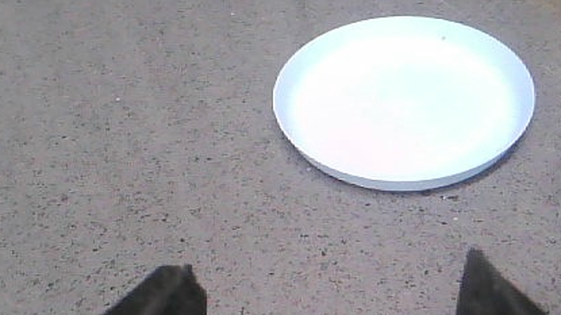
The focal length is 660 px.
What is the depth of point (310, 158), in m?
0.428
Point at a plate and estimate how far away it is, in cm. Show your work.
Pixel: (396, 104)
Edges: (273, 103), (533, 103)
Size in the image = 533 - 273 = 260 px
True size: about 17.9 cm
Distance from the camera = focal length * true size / size in the image = 660 * 17.9 / 260 = 45.4 cm
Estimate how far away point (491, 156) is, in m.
0.421
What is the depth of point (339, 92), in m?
0.495
